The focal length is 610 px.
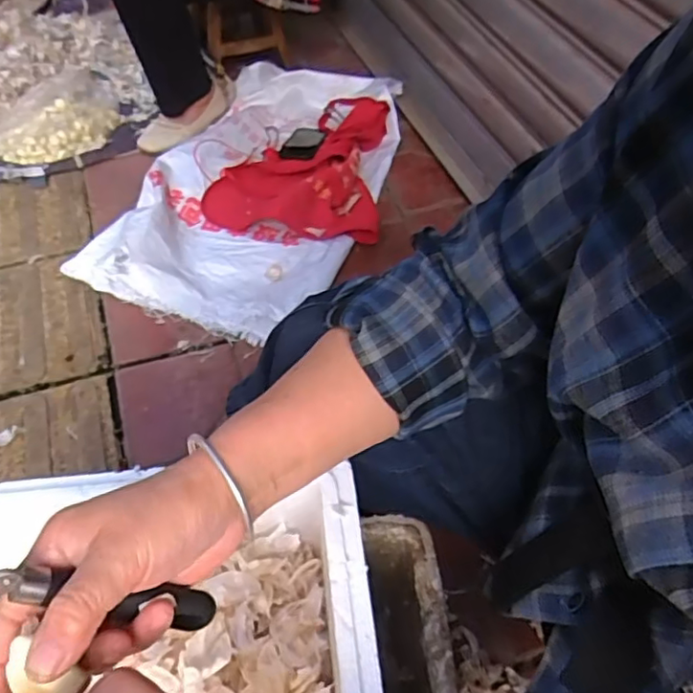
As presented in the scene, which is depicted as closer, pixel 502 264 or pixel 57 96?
pixel 502 264

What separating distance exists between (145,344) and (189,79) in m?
0.850

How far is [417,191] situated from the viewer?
4.278 feet

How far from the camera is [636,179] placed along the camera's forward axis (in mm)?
243

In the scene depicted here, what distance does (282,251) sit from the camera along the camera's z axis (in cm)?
115.0

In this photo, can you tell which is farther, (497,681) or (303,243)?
(303,243)

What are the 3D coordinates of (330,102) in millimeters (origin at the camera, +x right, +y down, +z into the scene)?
(-38, -586, 1458)

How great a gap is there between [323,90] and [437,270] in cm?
124.2

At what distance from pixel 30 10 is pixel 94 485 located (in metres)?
1.694

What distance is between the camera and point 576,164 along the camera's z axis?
290 millimetres

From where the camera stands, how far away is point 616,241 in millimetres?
257

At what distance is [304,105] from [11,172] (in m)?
0.667

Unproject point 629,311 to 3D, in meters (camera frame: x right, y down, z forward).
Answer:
(0.117, -0.014, 0.250)

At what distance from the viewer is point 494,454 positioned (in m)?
0.458

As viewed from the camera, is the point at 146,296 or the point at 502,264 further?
the point at 146,296

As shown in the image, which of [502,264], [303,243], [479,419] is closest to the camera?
[502,264]

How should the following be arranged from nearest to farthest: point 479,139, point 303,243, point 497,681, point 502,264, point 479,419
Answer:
point 502,264
point 479,419
point 497,681
point 303,243
point 479,139

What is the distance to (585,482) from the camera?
14.07 inches

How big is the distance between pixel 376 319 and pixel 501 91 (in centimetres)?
86.7

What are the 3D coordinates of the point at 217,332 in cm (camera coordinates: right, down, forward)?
(-22.0, -2.4, 103.3)

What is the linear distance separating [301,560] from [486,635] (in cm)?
39.0

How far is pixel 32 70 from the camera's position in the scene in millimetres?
1431

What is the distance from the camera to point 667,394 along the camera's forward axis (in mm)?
232
